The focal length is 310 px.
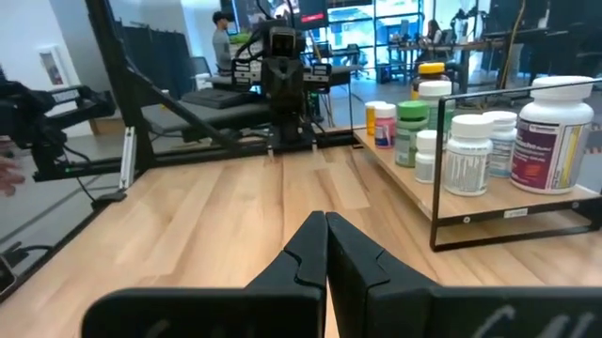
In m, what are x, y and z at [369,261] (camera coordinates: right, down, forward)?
(0.016, 0.020, 0.069)

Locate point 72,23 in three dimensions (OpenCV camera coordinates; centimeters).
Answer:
(-319.1, -209.7, 426.9)

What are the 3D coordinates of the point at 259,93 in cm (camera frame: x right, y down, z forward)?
(-13.9, -27.4, 107.6)

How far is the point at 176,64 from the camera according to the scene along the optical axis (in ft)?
15.097

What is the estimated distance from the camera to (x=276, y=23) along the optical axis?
57.5cm

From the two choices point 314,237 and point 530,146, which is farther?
point 530,146

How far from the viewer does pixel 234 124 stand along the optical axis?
3.132ft

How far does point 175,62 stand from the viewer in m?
4.590

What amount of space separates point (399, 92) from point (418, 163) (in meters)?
4.116

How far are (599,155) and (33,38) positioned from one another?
5.771m

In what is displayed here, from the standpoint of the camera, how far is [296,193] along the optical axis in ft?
1.762

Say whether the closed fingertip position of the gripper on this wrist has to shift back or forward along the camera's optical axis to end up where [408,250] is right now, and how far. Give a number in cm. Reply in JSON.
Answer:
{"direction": "forward", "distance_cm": 25.9}

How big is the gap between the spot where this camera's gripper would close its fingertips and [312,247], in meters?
0.034

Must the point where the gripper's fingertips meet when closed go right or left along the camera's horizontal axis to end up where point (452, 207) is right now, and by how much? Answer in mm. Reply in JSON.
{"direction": "right", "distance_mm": 173}

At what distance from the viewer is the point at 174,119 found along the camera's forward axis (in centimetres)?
89.3

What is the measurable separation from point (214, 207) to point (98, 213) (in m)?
0.224

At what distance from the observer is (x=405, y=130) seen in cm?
46.2

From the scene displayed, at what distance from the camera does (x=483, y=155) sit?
1.173 ft

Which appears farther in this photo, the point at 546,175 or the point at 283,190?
the point at 283,190

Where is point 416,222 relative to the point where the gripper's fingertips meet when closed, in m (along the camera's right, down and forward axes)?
(0.152, 0.052, 0.310)

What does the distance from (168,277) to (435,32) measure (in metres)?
4.969

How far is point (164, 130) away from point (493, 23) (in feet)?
14.600

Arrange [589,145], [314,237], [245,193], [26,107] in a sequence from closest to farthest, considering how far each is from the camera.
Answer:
[314,237]
[589,145]
[245,193]
[26,107]

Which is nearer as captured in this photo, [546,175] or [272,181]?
[546,175]

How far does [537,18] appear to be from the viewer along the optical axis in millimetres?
3445

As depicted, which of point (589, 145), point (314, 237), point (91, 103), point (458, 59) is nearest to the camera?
point (314, 237)

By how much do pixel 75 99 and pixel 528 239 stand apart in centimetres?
98.8
